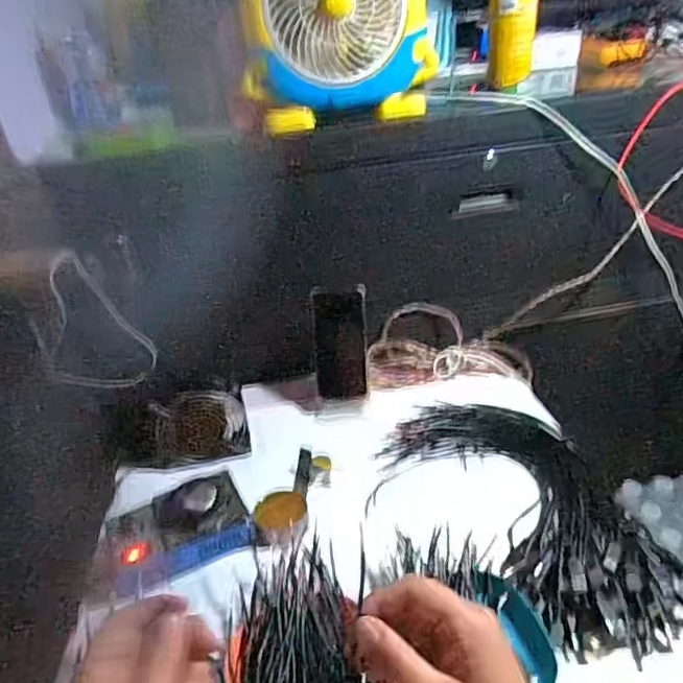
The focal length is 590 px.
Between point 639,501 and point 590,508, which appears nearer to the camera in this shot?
point 590,508

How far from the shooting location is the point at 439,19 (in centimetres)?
87.6

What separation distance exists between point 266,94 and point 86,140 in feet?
0.827

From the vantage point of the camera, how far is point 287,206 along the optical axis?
85.5 cm

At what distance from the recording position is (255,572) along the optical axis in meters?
0.586

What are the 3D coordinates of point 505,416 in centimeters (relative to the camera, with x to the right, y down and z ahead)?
(23.1, 10.5, 82.4)

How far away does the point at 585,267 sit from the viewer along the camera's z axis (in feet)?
3.046

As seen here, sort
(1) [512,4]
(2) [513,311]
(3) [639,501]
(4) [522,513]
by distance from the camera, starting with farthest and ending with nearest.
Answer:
(3) [639,501]
(2) [513,311]
(1) [512,4]
(4) [522,513]

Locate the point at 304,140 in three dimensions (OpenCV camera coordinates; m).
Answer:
(-0.052, -0.282, 0.821)

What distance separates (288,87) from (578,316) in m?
0.577

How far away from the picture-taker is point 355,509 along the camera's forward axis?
0.699 metres

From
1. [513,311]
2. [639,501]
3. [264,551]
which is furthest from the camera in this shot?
[639,501]

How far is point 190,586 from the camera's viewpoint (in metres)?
0.611

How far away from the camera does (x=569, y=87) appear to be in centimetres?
109.9

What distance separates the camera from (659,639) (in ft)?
1.727

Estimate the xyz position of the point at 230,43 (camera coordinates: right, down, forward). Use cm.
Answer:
(-16.5, -44.4, 87.1)

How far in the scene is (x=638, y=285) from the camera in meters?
0.947

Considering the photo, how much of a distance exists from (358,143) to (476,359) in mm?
369

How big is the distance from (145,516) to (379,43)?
661 millimetres

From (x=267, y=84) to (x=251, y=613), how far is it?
64.5 centimetres

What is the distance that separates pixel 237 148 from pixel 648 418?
83.1 centimetres

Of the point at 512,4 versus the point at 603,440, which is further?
the point at 603,440

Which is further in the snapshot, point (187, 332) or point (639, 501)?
point (639, 501)
